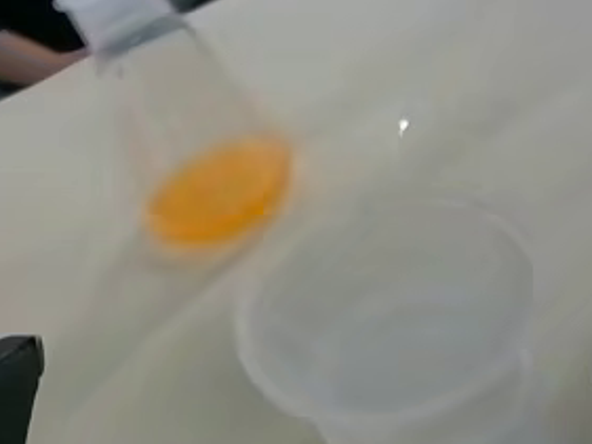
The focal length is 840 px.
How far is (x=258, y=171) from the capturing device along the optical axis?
0.48m

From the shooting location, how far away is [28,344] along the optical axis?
9.6 centimetres

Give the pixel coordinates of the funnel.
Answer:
(384,314)

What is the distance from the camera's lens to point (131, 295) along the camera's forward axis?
1.521ft

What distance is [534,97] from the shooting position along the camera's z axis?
18.29 inches

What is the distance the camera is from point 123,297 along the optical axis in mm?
465

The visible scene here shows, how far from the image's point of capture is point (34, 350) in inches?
3.86

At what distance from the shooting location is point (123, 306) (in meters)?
0.46

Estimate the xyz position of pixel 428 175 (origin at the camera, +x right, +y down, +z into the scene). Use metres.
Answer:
(0.069, -0.024, 0.446)

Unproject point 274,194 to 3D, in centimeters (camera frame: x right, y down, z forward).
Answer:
(-1.3, -1.5, 47.6)

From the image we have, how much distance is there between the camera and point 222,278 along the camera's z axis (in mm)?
443
